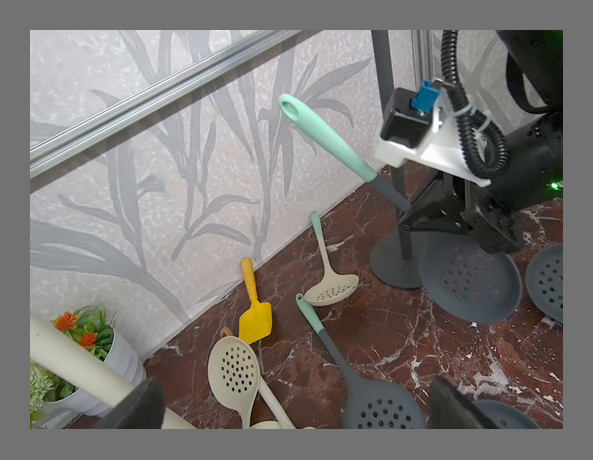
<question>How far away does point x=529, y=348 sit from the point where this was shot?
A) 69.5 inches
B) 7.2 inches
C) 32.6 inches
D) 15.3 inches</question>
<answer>D)</answer>
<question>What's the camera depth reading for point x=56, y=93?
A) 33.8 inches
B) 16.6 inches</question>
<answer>B)</answer>
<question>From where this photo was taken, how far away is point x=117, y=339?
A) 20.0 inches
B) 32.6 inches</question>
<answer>A)</answer>
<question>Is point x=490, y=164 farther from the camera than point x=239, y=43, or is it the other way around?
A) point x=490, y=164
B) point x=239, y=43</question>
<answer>B)</answer>
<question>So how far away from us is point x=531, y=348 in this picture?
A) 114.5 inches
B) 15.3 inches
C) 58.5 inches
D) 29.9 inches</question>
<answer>B)</answer>
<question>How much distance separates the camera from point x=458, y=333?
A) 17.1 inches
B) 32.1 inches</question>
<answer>A)</answer>
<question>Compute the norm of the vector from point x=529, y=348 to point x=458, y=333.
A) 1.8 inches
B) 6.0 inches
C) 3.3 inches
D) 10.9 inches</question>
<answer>C)</answer>
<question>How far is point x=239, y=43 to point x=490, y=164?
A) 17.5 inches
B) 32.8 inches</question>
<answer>A)</answer>
